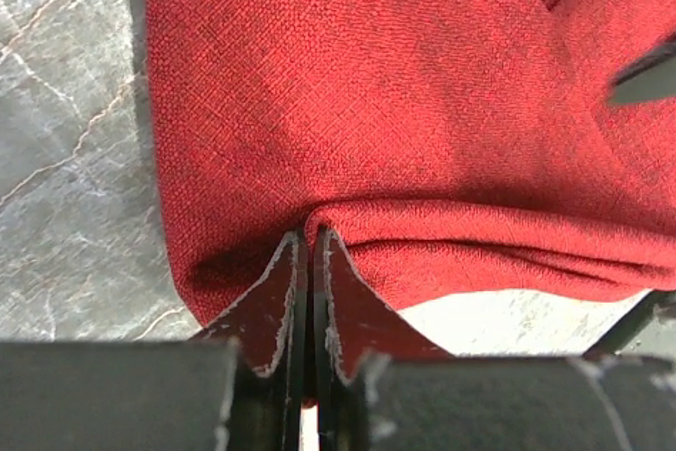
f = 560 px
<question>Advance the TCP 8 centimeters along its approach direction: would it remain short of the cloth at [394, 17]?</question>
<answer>no</answer>
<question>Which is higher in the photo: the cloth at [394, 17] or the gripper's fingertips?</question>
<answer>the cloth at [394, 17]</answer>
